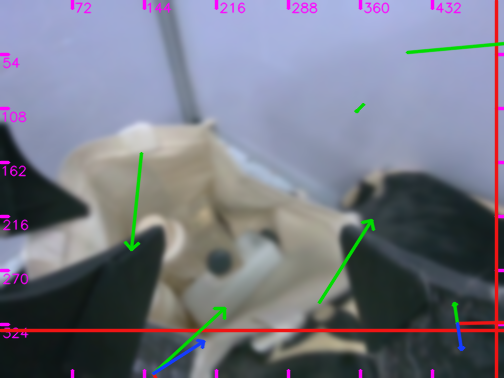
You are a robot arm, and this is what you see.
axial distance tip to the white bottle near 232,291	9.4 centimeters
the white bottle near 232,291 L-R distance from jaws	3.1 centimeters left
